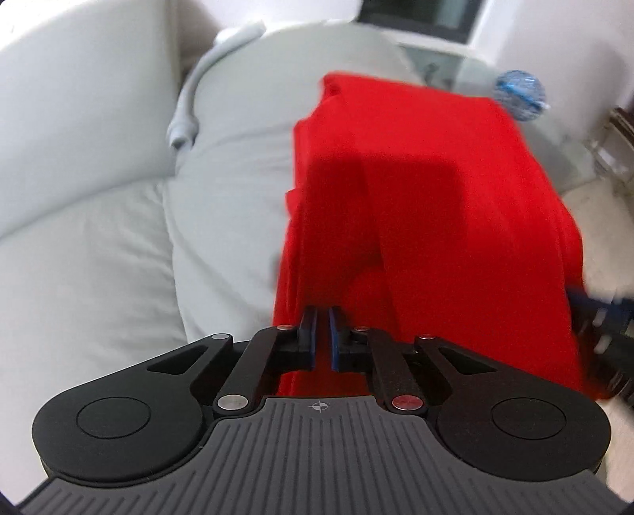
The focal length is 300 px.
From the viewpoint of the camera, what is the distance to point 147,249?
0.26 m

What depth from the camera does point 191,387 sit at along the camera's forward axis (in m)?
0.06

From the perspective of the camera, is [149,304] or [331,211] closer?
[331,211]

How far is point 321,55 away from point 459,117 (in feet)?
0.58

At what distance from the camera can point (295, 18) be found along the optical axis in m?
0.41

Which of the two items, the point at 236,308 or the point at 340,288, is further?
the point at 236,308

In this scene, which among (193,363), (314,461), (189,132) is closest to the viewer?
(314,461)

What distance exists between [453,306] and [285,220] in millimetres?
124

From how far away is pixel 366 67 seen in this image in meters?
0.26

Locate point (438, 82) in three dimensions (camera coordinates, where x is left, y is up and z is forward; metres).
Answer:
(-0.222, 0.316, 0.472)

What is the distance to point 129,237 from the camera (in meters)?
0.27

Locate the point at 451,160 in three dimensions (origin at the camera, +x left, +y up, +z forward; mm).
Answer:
(-76, 51, 158)

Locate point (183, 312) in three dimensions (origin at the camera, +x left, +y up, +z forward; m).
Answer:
(0.121, -0.057, 0.231)

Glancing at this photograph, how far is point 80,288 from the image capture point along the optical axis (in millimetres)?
223

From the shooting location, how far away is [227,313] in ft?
0.66

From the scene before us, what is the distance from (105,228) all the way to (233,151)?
17.7 cm

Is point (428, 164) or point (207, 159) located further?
point (207, 159)

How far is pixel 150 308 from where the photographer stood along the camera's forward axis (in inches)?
9.08

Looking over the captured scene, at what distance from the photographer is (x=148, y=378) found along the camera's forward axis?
6.2cm

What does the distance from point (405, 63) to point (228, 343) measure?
37.6 centimetres

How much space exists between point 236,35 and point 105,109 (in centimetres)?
21.8

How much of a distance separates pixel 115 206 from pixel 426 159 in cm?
33.3

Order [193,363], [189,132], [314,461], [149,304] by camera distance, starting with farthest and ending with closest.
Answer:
[189,132]
[149,304]
[193,363]
[314,461]
